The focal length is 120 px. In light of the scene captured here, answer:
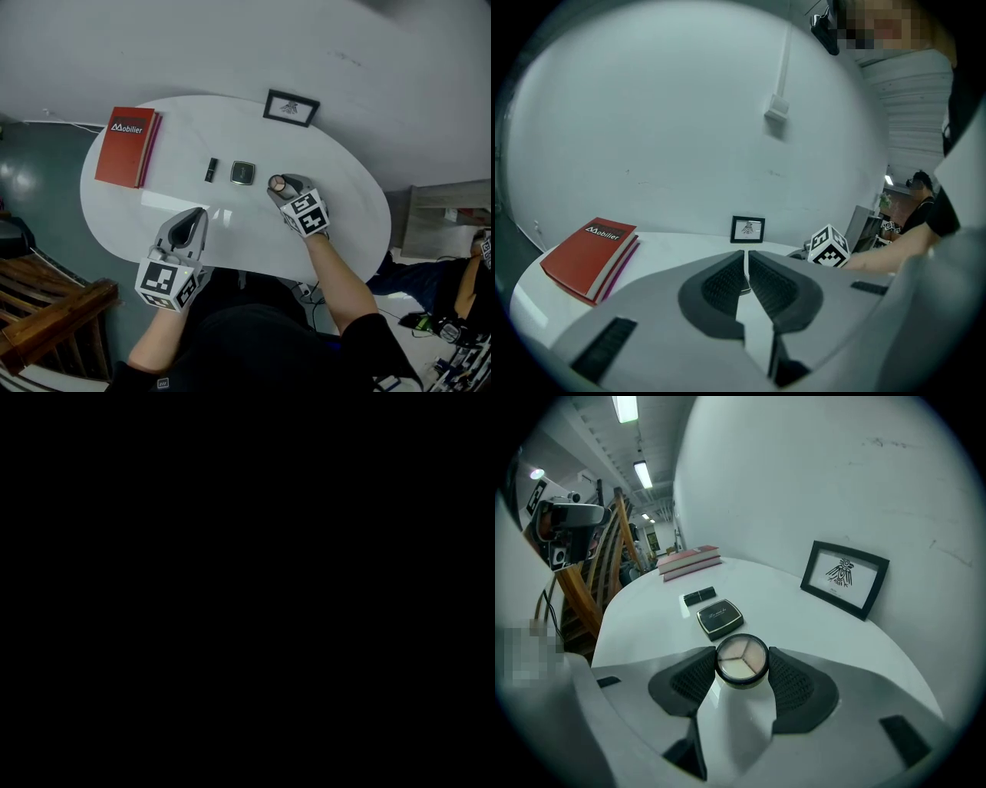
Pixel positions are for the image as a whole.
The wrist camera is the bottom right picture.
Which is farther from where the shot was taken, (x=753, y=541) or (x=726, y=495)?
(x=726, y=495)

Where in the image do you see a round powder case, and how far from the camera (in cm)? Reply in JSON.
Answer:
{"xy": [741, 661], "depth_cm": 9.7}

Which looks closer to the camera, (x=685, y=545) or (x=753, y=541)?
(x=753, y=541)

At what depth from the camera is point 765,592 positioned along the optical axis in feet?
0.868

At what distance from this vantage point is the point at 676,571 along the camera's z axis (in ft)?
1.342

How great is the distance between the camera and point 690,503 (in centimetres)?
104.0

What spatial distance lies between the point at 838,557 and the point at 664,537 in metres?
5.406

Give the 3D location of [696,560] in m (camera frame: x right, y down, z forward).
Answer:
(-0.168, -0.122, 0.432)

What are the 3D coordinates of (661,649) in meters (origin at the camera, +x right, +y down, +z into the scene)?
(-0.127, 0.096, 0.155)

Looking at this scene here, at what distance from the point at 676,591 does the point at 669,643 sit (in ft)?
0.610

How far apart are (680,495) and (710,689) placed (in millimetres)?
2338

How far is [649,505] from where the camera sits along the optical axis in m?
2.723

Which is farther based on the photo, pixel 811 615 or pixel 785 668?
pixel 811 615

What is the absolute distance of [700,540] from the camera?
3.719 ft

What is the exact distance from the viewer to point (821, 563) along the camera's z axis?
21.3 centimetres

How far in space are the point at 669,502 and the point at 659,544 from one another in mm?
1721

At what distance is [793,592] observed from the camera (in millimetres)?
252

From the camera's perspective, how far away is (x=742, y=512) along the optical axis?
0.415 meters
